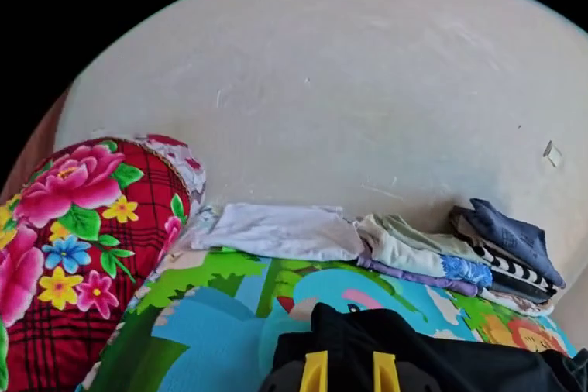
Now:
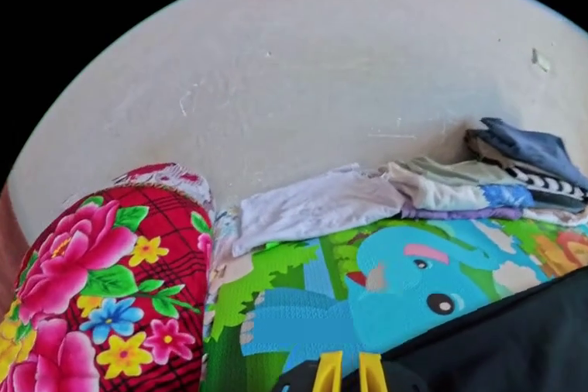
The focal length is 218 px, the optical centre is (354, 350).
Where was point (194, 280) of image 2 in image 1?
[144, 252]
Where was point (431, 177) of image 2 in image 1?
[395, 234]
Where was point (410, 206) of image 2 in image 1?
[367, 256]
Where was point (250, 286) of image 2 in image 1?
[190, 278]
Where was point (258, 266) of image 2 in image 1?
[206, 264]
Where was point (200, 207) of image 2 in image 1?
[186, 193]
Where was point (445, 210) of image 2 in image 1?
[400, 269]
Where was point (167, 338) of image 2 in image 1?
[96, 291]
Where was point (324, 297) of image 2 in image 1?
[246, 310]
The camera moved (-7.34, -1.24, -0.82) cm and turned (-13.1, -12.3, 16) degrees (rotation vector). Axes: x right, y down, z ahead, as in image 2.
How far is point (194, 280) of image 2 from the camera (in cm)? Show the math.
Same point in image 1: (144, 252)
Lens distortion: too large to triangulate
Depth by eye ≈ 28.9 cm
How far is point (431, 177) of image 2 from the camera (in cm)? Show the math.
Same point in image 1: (395, 234)
Lens distortion: too large to triangulate
Depth by eye ≈ 37.0 cm
